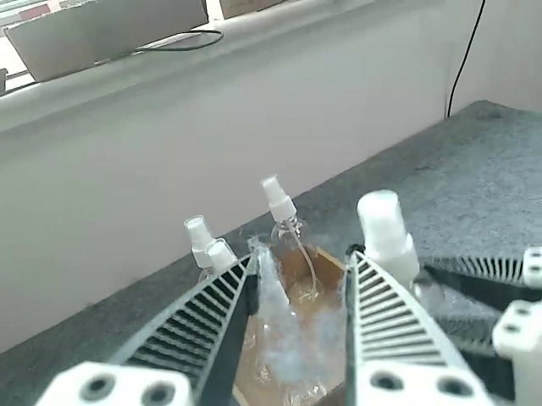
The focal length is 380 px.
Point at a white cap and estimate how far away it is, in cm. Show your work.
Location: (283, 209)
Edge pixels: (267, 178), (287, 218)
Size in the image = √((287 - 267)² + (218 - 178)²) = 45 px
Real size ≈ 4.2 cm
Depth = focal length × real size / size in the image = 380 × 4.2 / 45 = 35.5 cm
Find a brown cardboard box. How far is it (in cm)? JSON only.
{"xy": [249, 393], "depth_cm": 33.5}
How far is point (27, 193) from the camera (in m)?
0.421
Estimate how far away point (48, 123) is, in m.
0.407
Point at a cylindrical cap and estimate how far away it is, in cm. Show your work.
Location: (218, 251)
Edge pixels: (211, 261), (230, 248)
Size in the image = √((230 - 211)² + (261 - 248)²) = 23 px
Real size ≈ 1.7 cm
Depth = focal length × real size / size in the image = 380 × 1.7 / 23 = 28.1 cm
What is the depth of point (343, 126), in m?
0.603
